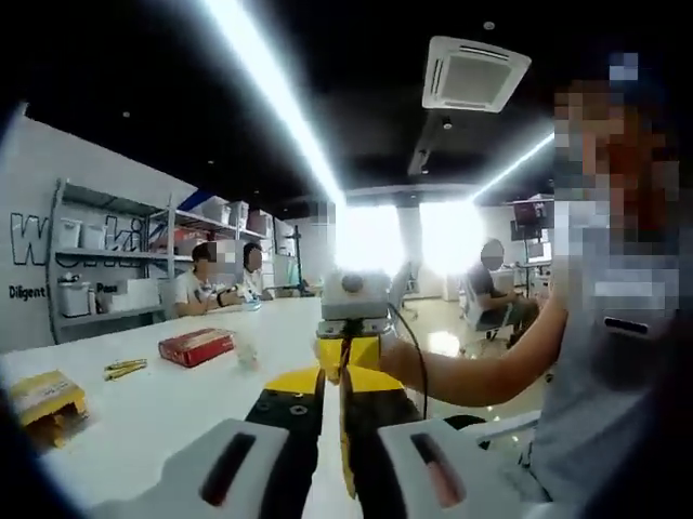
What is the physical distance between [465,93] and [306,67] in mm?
1525

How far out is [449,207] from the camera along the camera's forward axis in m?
4.930

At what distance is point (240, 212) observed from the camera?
147.05 inches

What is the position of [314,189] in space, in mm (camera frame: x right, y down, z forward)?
(-582, -1565, 4710)

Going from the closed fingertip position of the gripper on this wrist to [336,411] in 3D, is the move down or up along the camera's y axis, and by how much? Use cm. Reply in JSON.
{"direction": "down", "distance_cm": 19.7}

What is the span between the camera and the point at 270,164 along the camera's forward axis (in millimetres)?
3464

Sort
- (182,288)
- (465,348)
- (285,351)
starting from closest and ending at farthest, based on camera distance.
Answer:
(285,351) < (182,288) < (465,348)

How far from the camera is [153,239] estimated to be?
2.276 meters

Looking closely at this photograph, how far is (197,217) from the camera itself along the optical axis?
2.577m

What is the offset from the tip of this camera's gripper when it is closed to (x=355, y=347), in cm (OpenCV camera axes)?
(1.4, 1.7, 4.9)

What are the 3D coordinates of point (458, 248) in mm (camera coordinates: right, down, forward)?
(2696, -339, 4793)

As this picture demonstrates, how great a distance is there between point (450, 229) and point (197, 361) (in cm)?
538.8

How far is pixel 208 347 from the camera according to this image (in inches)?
21.51

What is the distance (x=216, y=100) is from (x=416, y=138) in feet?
9.103

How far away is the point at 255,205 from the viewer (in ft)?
15.414

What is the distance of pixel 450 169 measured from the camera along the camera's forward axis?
3.846 meters

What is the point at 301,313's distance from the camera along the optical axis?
52.89 inches

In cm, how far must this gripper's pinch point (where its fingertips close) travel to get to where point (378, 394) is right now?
4.7

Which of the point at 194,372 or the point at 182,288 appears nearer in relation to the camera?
the point at 194,372

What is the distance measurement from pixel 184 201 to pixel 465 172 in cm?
523.4

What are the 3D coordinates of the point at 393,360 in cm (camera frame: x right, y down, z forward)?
(7.4, 13.9, 29.9)

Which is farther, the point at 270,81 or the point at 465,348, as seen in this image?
the point at 465,348

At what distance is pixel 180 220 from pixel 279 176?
2054 millimetres

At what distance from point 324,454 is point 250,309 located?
1.364 meters

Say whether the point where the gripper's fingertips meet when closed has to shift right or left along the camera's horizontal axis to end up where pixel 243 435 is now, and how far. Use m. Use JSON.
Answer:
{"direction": "left", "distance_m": 0.030}

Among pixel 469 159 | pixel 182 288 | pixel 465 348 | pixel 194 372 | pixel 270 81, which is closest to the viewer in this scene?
pixel 194 372
